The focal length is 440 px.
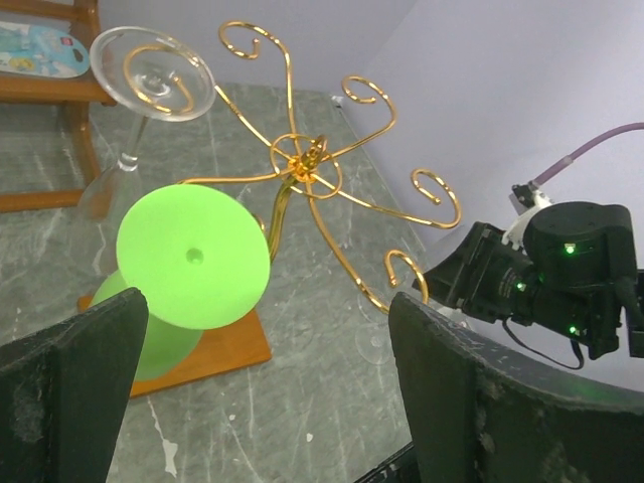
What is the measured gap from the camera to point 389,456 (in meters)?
0.597

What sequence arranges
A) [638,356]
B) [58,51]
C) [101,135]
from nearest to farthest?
1. [638,356]
2. [58,51]
3. [101,135]

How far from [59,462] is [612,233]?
399 mm

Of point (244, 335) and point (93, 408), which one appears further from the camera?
point (244, 335)

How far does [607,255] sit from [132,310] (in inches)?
14.82

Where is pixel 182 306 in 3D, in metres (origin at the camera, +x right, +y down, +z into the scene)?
(-0.063, 0.029, 0.191)

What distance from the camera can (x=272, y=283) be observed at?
0.639m

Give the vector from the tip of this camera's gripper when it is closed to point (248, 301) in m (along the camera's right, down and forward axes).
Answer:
(-0.017, 0.011, 0.061)

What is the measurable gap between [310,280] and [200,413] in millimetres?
269

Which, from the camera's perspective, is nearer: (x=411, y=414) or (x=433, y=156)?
(x=411, y=414)

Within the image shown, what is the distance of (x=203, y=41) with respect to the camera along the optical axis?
729 mm

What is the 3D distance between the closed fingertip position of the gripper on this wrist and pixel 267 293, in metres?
0.484

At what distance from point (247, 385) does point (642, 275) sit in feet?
1.390

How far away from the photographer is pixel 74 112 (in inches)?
21.53

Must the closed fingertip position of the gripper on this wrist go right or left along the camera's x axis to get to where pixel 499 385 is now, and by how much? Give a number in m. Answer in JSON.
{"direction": "right", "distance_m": 0.049}

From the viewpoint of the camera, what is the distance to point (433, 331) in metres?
0.108

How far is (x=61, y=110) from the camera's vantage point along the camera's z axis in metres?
0.579

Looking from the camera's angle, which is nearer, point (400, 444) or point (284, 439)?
point (284, 439)

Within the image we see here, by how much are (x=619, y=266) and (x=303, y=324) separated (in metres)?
0.389

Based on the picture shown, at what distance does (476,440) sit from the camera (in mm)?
84

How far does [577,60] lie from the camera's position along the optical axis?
714 mm

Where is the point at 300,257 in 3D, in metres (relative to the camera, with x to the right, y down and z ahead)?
(-0.036, 0.025, 0.699)

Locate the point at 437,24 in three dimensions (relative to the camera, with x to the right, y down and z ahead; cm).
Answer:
(22.3, -42.4, 86.8)

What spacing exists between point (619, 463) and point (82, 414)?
10.2cm

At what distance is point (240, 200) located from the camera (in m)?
0.691

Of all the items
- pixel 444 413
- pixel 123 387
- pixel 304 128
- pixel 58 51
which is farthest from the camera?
pixel 304 128

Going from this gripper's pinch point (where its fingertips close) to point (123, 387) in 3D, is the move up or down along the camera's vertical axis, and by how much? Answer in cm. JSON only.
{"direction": "down", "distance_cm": 2.4}
